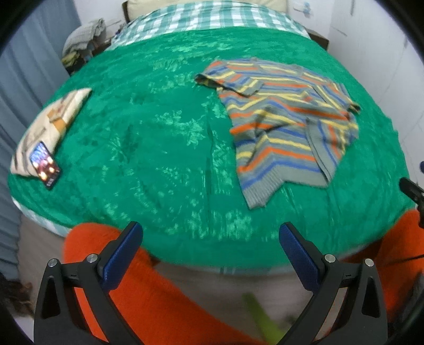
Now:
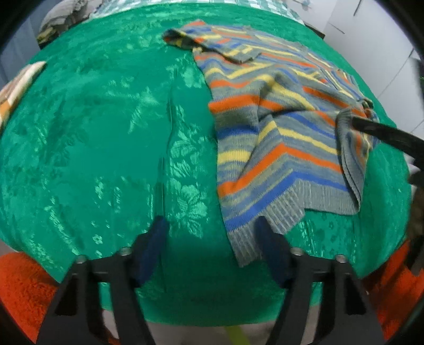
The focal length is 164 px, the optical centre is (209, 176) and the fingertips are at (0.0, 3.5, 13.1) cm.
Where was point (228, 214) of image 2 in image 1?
[242, 181]
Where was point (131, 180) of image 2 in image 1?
[192, 169]
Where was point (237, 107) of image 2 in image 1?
[243, 130]
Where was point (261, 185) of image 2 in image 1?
[259, 168]
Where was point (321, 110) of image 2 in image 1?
[303, 121]
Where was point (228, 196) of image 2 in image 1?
[242, 173]
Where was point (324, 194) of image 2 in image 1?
[299, 173]
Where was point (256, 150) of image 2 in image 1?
[256, 151]
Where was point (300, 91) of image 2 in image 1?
[284, 113]
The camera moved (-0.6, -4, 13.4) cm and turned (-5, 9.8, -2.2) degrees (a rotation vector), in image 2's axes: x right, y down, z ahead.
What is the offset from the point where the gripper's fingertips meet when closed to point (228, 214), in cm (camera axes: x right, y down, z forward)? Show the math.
In image 1: (242, 181)
Lens distortion: small
With the camera's turn undone = (242, 181) rotated by (5, -9.8, 2.2) degrees = (214, 167)
Parallax in y = 167 − 214 = -47 px
Pixels from centre = 167 − 176 = -9 px
Depth = (focal length × move down − pixels from centre × move ahead) / parallax = (164 × (-4) − (-9) × 13.4) / (-47) = (-656 − (-120.6)) / (-47) = -535.4 / (-47) = 11.4 cm
Right of the camera = (x − centre x) × depth / focal length = (228 − 209) × 11.4 / 164 = 1.3 cm
Down from the camera = (y − centre y) × depth / focal length = (214 − 176) × 11.4 / 164 = 2.6 cm
Offset = (right, down, depth) − fingertips = (1.3, 2.6, 11.4) − (0.0, 3.5, 13.1) = (1.3, -0.9, -1.7) cm
Between the fingers? maybe
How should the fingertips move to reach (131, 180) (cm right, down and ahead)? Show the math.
In image 1: (192, 169)
Lens distortion: too large to triangulate
Estimated depth ≈ 13.1 cm
Right of the camera ≈ -6.8 cm
Down from the camera ≈ 0.4 cm
Offset = (right, down, depth) − fingertips = (-6.8, 0.4, 13.1) − (0.0, 3.5, 13.1) = (-6.8, -3.1, 0.0) cm
Between the fingers? no
